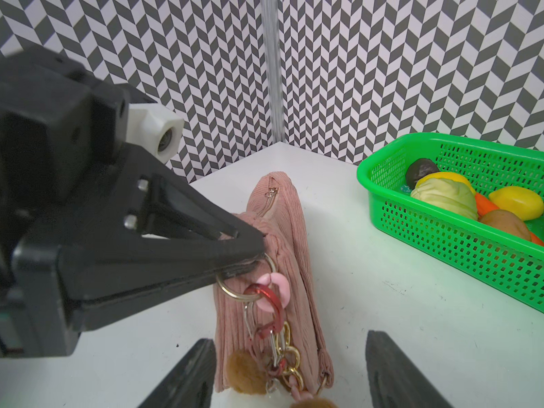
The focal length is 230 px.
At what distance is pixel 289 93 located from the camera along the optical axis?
0.69 meters

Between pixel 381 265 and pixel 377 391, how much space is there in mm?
289

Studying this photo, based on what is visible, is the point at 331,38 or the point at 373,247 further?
the point at 331,38

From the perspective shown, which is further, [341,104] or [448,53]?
[341,104]

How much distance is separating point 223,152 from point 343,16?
41.6 cm

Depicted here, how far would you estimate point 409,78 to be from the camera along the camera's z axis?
45.9 centimetres

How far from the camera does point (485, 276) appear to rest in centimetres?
28.9

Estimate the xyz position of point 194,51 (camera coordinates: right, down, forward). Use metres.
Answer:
(-0.178, -0.327, 0.532)

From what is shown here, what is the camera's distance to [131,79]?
46.6 cm

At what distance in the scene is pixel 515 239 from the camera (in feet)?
0.78

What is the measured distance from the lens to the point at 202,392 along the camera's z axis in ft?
0.25

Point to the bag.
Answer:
[284,226]

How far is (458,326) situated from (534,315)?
9.3cm

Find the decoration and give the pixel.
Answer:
[246, 374]

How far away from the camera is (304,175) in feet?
1.93

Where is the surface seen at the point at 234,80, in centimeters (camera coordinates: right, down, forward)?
(-10.0, -31.2, 62.3)

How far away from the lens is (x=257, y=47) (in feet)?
2.09

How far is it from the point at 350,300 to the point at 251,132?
556 mm

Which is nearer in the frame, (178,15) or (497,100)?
(497,100)
